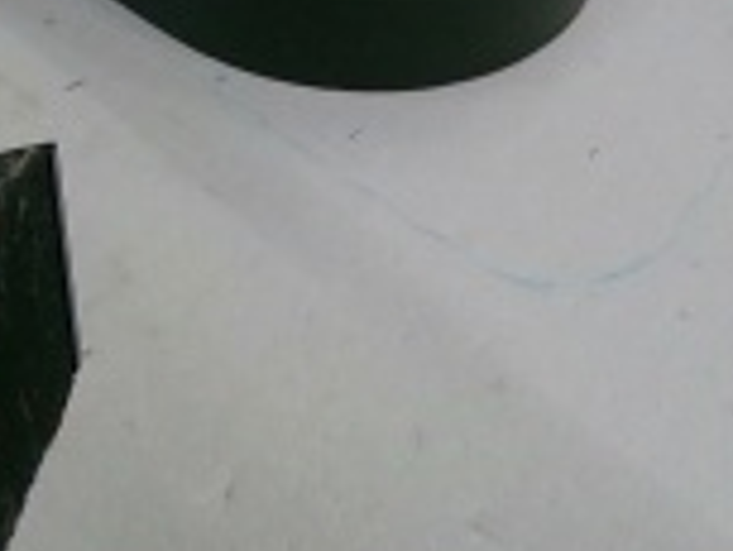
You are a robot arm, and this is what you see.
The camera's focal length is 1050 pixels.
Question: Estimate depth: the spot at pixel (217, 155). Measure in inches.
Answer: Close to 9.8 in.

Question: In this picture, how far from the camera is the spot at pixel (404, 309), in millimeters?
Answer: Estimated at 227 mm.

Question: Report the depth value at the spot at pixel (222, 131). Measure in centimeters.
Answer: Estimated at 25.3 cm.

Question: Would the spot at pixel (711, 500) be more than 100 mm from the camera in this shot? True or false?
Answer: True.

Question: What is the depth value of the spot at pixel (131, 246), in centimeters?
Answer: The depth is 22.9 cm.

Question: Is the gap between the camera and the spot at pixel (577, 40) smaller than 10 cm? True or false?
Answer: False.

